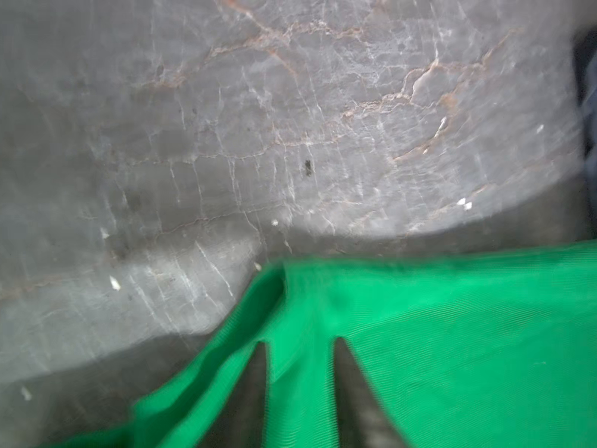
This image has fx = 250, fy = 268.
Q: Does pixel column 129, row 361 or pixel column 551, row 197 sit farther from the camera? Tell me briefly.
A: Pixel column 551, row 197, by depth.
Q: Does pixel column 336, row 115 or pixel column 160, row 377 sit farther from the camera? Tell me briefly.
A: Pixel column 336, row 115, by depth.
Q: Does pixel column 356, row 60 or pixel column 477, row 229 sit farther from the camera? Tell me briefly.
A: Pixel column 477, row 229, by depth.
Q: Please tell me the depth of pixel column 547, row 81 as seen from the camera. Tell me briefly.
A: 8.9 inches or so.
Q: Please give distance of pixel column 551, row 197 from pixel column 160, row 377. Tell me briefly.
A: Estimated: 13.3 inches.
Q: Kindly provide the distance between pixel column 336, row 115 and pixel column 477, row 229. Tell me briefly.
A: That's roughly 5.7 inches.
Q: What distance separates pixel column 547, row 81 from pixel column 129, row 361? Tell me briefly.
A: Approximately 15.0 inches.
